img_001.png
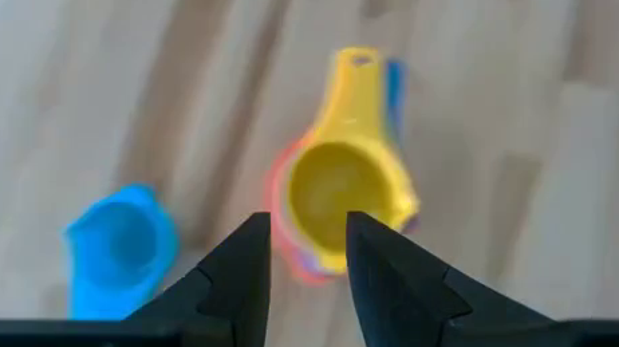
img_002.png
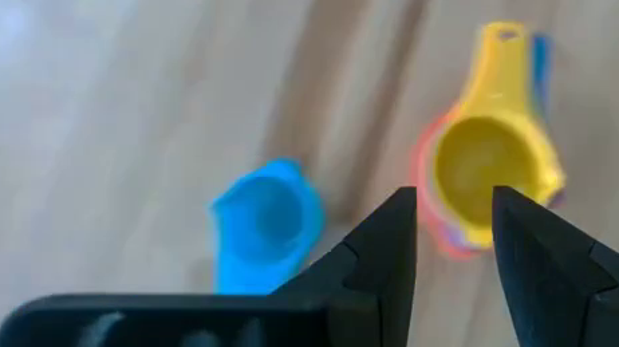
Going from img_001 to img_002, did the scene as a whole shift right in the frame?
yes
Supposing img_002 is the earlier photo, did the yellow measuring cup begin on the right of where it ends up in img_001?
yes
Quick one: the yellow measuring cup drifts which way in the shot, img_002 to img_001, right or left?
left
